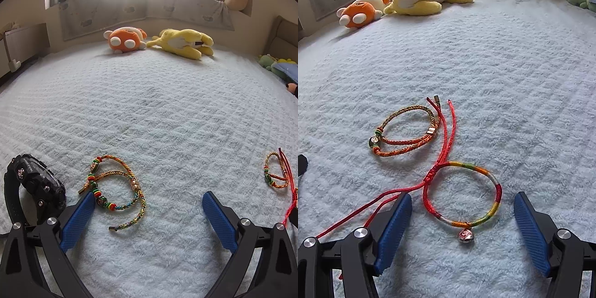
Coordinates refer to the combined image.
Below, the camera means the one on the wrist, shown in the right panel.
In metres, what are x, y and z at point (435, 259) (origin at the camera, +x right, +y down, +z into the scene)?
(-0.008, 0.064, 0.095)

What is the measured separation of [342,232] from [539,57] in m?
0.288

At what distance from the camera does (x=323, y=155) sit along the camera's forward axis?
0.507ft

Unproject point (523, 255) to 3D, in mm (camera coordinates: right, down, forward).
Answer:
(43, 62, 89)

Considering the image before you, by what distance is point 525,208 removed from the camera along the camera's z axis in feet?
0.301

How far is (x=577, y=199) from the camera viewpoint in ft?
0.333

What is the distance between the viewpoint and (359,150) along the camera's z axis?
150 mm

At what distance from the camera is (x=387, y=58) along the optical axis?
9.81 inches

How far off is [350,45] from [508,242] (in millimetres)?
452

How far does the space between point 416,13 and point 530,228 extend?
1.672 feet

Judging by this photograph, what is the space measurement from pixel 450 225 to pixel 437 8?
19.07 inches

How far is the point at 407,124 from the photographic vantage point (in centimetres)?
16.0

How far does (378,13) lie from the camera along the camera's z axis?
17.00 inches

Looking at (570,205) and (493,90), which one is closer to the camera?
(570,205)

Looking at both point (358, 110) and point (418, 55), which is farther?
point (418, 55)

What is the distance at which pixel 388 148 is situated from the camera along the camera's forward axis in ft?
0.483

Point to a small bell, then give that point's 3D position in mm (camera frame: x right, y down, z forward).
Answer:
(466, 235), at (10, 50, 100)

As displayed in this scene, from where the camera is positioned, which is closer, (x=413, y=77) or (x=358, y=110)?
(x=358, y=110)
